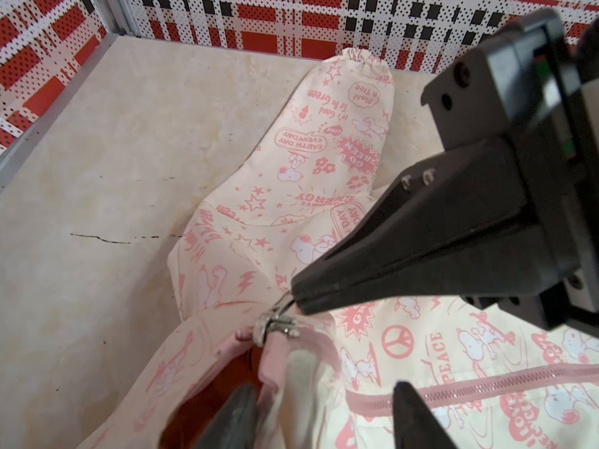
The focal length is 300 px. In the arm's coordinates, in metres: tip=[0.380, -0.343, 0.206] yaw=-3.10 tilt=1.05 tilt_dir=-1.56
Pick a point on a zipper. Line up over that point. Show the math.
Zipper: pixel (562, 373)
Spot straight below the gripper: (311, 423)
Error right in the picture ≈ 0.238 m
Error up in the picture ≈ 0.038 m
Picture right, in the arm's axes = (cos(yaw), sin(yaw)) = (cos(-3.10), sin(-3.10)) = (-0.999, -0.042)
Picture up, in the arm's axes = (-sin(yaw), cos(yaw)) = (0.042, -0.999)
Move = error right × picture right + error up × picture up = 0.238 × (-0.999, -0.042) + 0.038 × (0.042, -0.999) = (-0.236, -0.048) m
New position = tip + move = (0.380, -0.343) + (-0.236, -0.048) = (0.144, -0.391) m
Length of the move = √((-0.236)² + (-0.048)²) = 0.241 m
Already lined up (within 0.02 m)? 0.241 ≥ 0.02, so no
